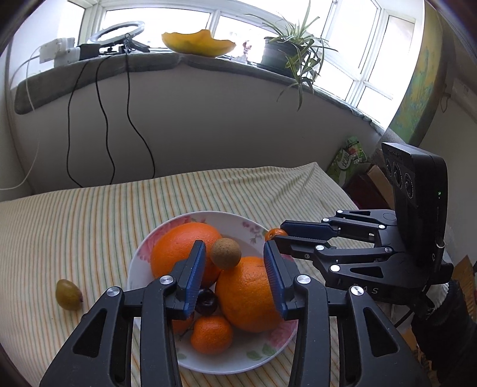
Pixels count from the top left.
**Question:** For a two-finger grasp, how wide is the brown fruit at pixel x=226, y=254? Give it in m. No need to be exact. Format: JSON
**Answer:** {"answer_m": 0.02}

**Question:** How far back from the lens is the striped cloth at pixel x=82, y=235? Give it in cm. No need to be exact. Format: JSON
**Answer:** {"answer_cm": 17}

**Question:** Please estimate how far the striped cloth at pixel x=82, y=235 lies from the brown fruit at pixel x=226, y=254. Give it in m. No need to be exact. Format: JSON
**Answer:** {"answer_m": 0.20}

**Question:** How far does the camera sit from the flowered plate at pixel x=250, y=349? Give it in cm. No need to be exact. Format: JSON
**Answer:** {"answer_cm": 12}

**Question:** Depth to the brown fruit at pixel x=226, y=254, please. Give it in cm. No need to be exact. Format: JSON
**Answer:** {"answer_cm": 11}

